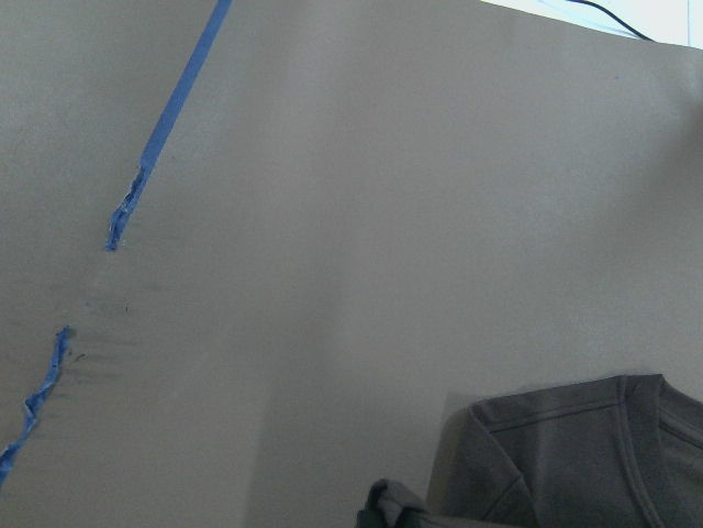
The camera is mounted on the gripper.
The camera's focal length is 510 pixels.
Which of the two, the point at (448, 204) or the point at (243, 483), is further from the camera? Reply in plain English.
Comparing how far the point at (448, 204) and the point at (243, 483) are from the camera, the farther is the point at (448, 204).

Estimate the true distance between the point at (562, 211) and the point at (649, 240). Reply in plain English.
As the crow flies, the point at (562, 211) to the point at (649, 240) is 2.2 inches.

camera to the point at (661, 381) longer than camera to the point at (338, 87)? True or false?
false

Find the depth of the point at (562, 211). Reply in plain English.
The point at (562, 211) lies at roughly 12.4 inches from the camera.

Between the point at (639, 33) and the point at (649, 240), which is further from where the shot was taken? Reply in plain English.
Between the point at (649, 240) and the point at (639, 33), the more distant from the lens is the point at (639, 33).

